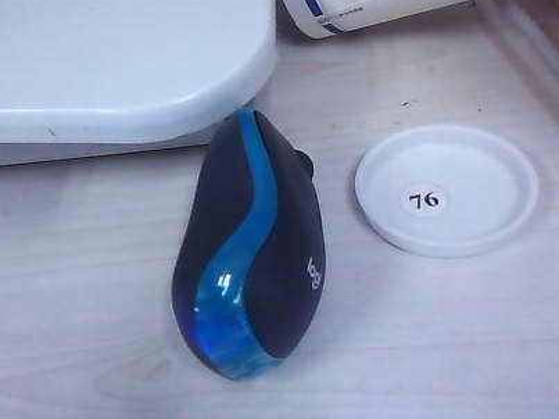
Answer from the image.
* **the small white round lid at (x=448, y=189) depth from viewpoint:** 25.6 cm
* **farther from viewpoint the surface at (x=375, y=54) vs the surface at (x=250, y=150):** The surface at (x=375, y=54)
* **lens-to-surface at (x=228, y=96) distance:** 23.8 cm
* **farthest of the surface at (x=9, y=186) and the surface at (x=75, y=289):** The surface at (x=9, y=186)
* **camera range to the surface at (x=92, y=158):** 29.4 cm
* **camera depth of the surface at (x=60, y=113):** 23.4 cm
